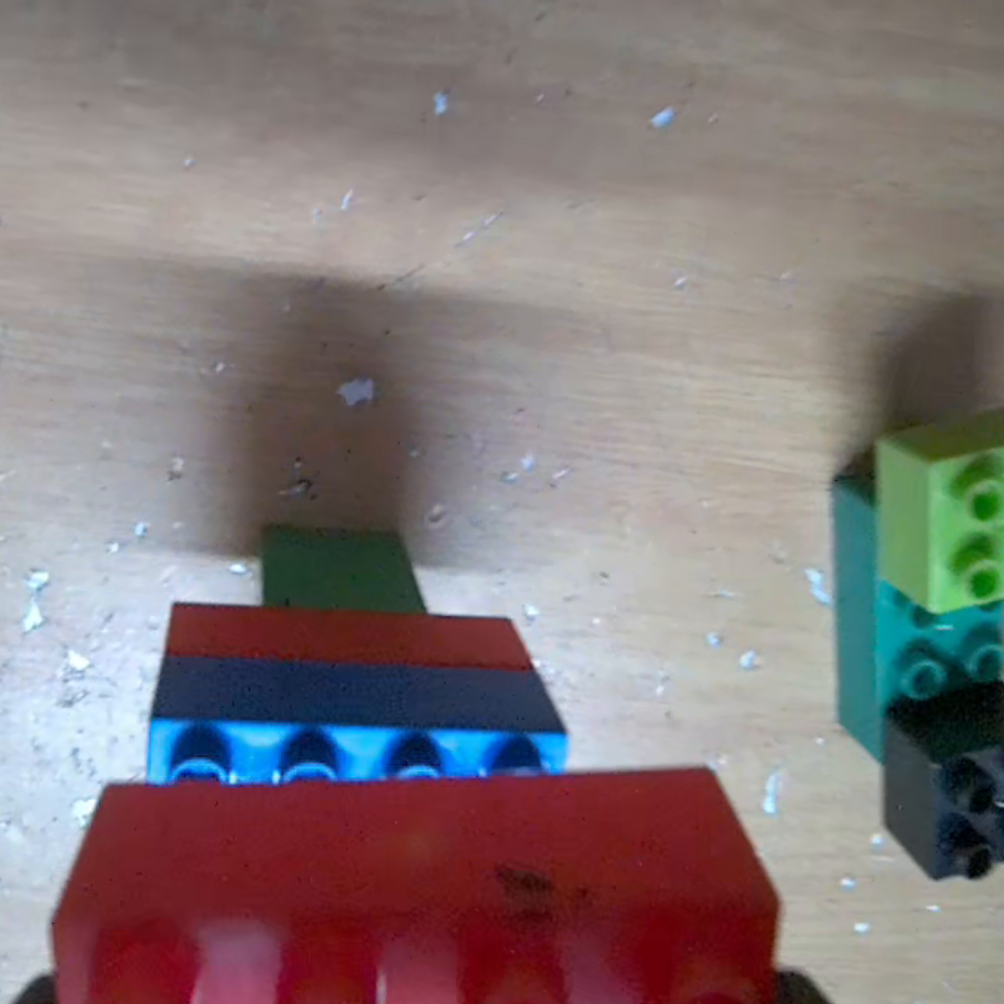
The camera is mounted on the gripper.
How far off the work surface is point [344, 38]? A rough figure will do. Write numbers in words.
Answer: zero centimetres
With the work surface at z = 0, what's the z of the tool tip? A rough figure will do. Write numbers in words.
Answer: thirteen centimetres
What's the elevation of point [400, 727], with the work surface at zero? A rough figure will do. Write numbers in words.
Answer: eight centimetres
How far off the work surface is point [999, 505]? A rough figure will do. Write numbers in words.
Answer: four centimetres
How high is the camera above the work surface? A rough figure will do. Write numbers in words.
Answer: twenty-one centimetres
